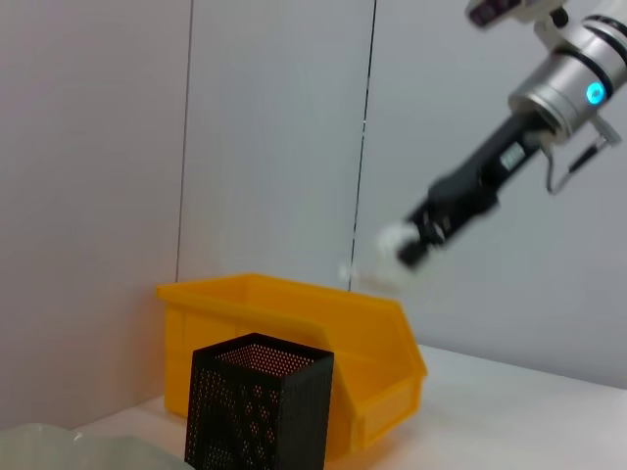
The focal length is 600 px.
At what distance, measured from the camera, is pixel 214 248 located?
0.66 meters

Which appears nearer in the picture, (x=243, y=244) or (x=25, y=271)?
(x=25, y=271)

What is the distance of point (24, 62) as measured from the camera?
1.472 feet

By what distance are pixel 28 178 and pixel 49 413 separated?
196 mm

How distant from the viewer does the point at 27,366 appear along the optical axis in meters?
0.48

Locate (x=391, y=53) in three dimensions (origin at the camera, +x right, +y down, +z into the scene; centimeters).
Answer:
(12.8, -28.0, 91.0)

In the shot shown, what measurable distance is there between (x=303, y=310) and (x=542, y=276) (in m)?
0.39

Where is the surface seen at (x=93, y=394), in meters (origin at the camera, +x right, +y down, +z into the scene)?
(-0.191, 0.140, 0.539)

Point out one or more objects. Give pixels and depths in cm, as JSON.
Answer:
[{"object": "trash can", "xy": [293, 328], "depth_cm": 47.1}, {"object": "pen holder", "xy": [261, 406], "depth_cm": 37.2}]

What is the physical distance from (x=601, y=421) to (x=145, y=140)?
1.799ft

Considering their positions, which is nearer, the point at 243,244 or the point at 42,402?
the point at 42,402

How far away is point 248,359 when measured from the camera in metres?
0.45

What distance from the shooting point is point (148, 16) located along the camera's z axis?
1.796 feet

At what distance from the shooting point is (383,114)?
922 mm

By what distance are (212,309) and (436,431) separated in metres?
0.25

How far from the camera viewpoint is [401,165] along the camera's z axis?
913mm

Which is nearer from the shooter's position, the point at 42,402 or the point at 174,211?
the point at 42,402

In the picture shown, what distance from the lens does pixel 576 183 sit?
2.620ft
